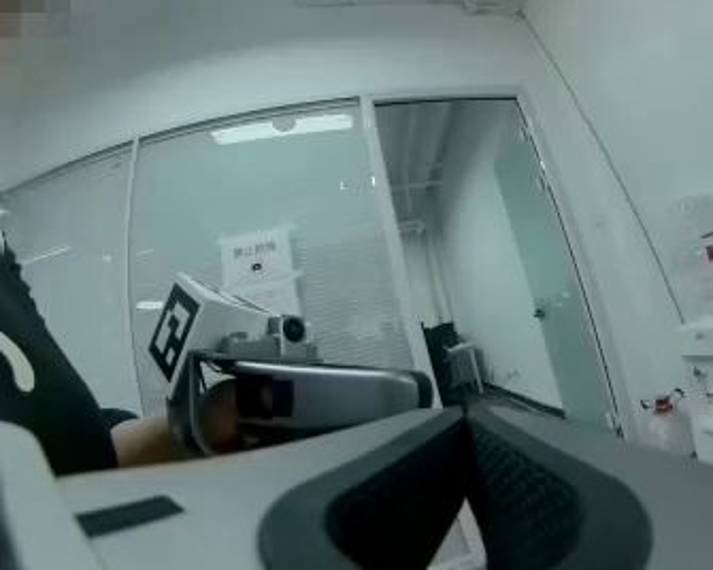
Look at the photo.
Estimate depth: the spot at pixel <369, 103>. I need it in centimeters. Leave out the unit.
155.8
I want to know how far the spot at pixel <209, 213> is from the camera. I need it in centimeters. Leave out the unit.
151.4
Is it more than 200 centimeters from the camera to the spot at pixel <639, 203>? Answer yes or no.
no
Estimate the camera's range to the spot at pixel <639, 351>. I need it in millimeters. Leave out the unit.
1200
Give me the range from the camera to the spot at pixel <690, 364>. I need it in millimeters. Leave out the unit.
724
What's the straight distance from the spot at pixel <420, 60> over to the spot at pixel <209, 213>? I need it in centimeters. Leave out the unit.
139.7
